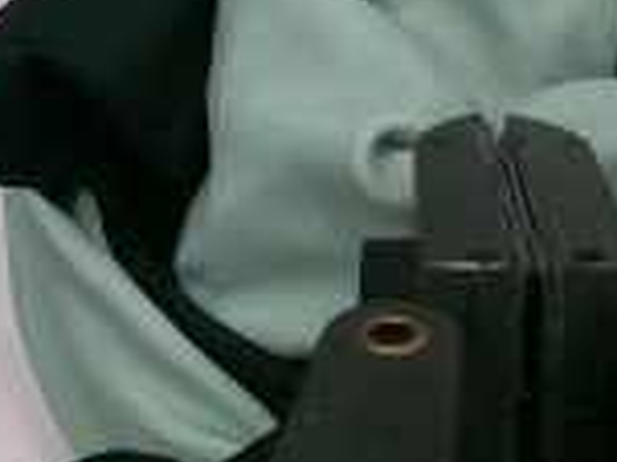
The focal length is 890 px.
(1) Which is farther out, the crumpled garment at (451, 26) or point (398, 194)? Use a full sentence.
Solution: Between the crumpled garment at (451, 26) and point (398, 194), the greater distance from the camera belongs to the crumpled garment at (451, 26).
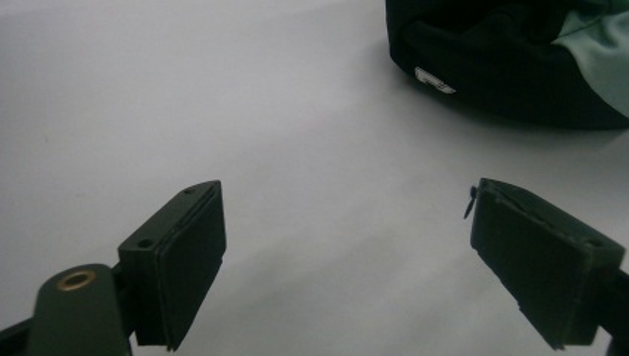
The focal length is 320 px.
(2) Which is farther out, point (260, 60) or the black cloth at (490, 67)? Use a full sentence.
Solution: Between point (260, 60) and the black cloth at (490, 67), the greater distance from the camera belongs to point (260, 60).
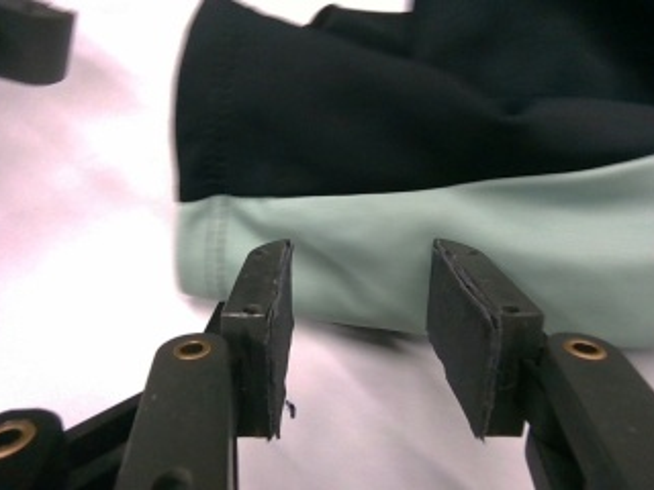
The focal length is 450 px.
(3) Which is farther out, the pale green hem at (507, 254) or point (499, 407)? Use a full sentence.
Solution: Between the pale green hem at (507, 254) and point (499, 407), the greater distance from the camera belongs to the pale green hem at (507, 254).
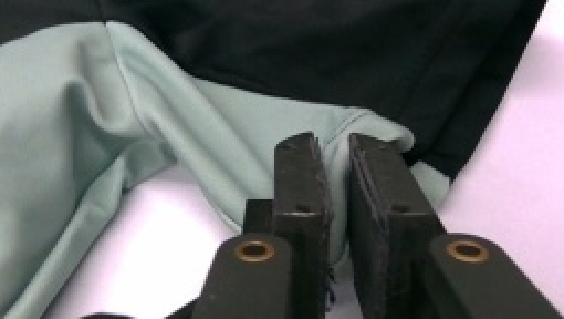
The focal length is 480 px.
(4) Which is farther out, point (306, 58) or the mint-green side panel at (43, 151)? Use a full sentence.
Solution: Between point (306, 58) and the mint-green side panel at (43, 151), the greater distance from the camera belongs to point (306, 58).
